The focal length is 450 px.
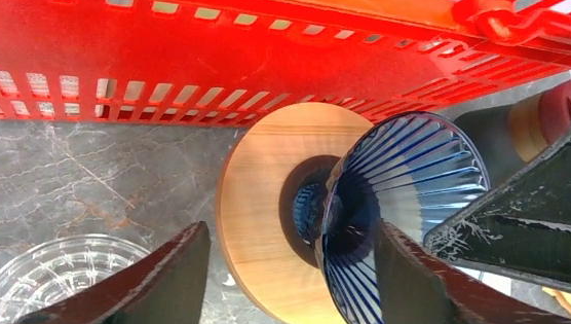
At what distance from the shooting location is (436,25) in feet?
0.539

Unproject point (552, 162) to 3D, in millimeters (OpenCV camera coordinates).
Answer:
(108, 0, 176)

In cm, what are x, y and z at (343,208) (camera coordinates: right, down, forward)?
(2.9, 2.3, 22.2)

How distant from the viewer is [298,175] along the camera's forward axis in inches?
8.89

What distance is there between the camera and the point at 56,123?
0.319 metres

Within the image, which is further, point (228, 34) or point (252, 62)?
point (252, 62)

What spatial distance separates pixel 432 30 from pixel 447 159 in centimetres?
5.9

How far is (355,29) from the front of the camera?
0.165 m

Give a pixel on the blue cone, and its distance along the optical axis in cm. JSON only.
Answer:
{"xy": [409, 187], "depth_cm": 21.1}

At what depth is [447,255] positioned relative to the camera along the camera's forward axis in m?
0.199

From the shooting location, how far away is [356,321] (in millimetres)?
168

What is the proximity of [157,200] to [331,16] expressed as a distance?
22.9 cm

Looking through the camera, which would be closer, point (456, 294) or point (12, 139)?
point (456, 294)

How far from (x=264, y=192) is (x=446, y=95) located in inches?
6.55

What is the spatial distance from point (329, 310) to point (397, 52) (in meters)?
0.132

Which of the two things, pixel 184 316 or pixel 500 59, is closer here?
pixel 184 316

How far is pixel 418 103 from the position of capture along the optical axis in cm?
32.5

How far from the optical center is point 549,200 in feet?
0.575
